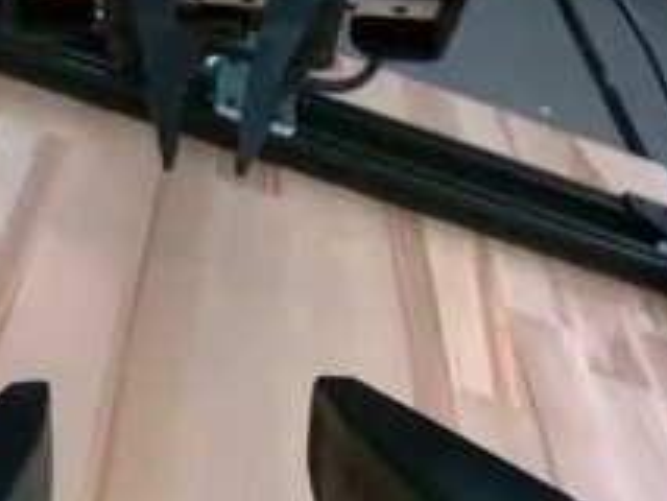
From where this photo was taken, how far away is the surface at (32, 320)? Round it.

44 centimeters

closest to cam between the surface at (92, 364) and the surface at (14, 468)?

the surface at (14, 468)

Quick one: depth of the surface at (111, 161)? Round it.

56 centimeters

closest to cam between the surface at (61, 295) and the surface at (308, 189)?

the surface at (61, 295)

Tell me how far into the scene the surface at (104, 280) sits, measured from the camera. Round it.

48 centimeters

